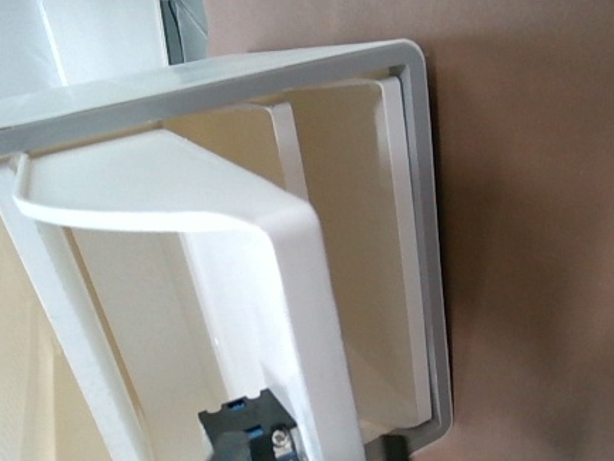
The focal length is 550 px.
For this image, is the camera closer to the spot at (576, 204) or not, when compared with the spot at (382, 410)?
yes
Work out how far the spot at (439, 316) is from the camera's viewpoint. I need it in millimeters. Just the number.
367
Checking: how far is the spot at (592, 202) from my camera right now, in millimeters? Just the number.
234
From where the camera sits, does the spot at (412, 410) lie nearer than the spot at (589, 102)?
no
What's the range from the camera to the spot at (471, 280), in millimeters? Just the number.
332
